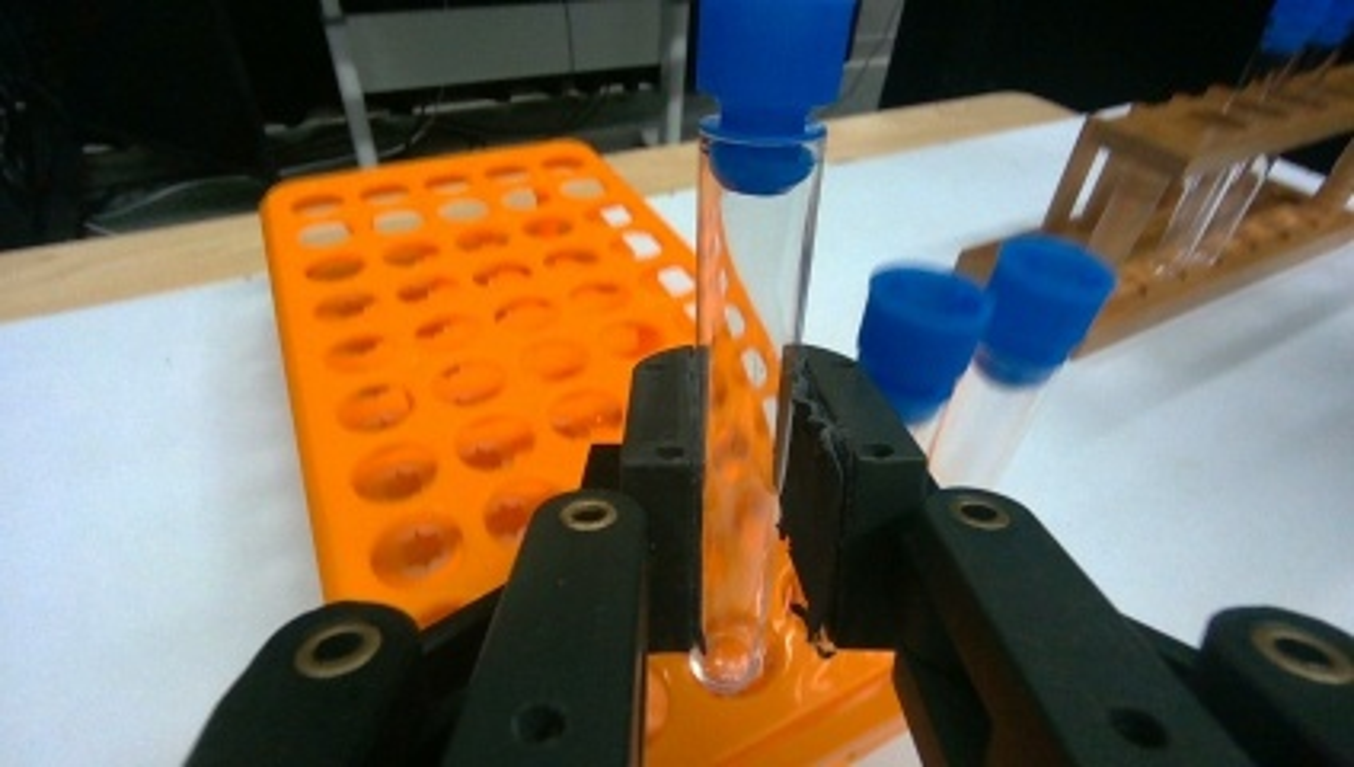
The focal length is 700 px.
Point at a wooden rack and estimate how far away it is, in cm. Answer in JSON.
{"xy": [1192, 135], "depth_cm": 23.6}
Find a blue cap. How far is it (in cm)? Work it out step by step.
Location: (927, 308)
Endpoints: (862, 315), (966, 363)
Apparent size = √((966 − 862)² + (363 − 315)²) = 115 px
True size ≈ 1.5 cm
Depth = focal length × true size / apparent size = 700 × 1.5 / 115 = 9.1 cm
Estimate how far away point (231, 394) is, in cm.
23.5
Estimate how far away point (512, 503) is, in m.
0.149
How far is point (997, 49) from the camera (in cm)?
122.7
